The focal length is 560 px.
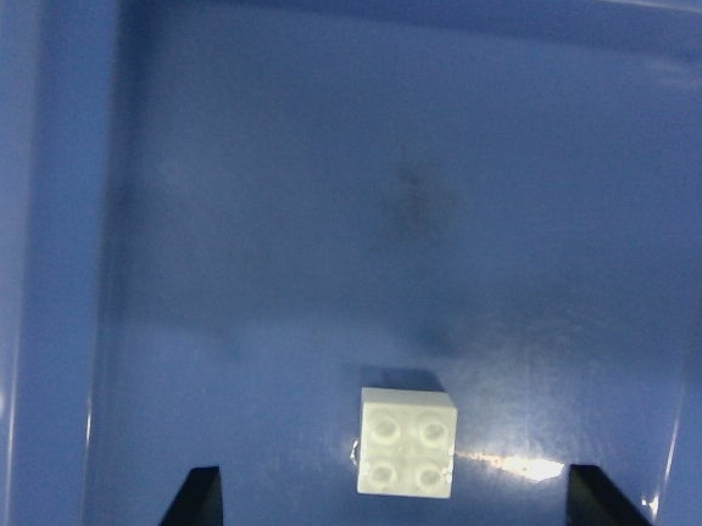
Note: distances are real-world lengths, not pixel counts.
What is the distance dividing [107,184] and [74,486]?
12.5cm

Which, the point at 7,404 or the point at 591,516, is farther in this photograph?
the point at 7,404

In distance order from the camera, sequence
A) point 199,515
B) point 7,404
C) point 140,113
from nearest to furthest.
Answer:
point 199,515, point 7,404, point 140,113

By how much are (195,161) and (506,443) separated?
0.181 m

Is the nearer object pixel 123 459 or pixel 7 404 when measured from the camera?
pixel 7 404

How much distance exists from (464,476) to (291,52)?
196mm

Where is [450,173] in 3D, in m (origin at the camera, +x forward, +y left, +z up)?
(0.236, -0.042, 0.038)

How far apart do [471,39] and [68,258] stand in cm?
18.1

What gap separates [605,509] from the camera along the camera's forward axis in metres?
0.122

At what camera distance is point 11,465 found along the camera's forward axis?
7.92 inches

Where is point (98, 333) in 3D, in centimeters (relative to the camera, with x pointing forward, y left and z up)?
(23.2, 10.4, -2.9)

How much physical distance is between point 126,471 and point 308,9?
213 millimetres

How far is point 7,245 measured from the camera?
195mm

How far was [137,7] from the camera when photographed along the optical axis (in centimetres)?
22.5

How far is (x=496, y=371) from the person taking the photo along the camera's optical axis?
0.243m

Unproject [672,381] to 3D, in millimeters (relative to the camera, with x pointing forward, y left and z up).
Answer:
(238, -137, -51)

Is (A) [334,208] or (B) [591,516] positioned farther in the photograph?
(A) [334,208]

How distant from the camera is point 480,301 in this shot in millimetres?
241

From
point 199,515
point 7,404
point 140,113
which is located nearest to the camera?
point 199,515

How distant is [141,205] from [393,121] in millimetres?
111

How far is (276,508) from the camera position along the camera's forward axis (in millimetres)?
249

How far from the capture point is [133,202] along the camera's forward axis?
23.5 cm

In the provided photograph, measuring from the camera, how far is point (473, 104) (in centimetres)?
23.4
